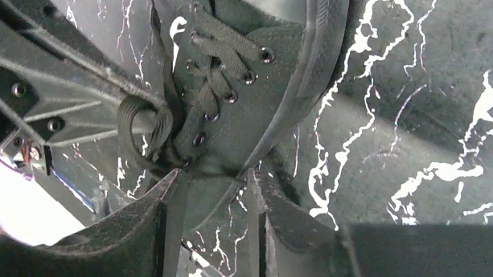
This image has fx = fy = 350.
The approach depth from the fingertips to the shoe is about 61 mm.
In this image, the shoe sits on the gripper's right.
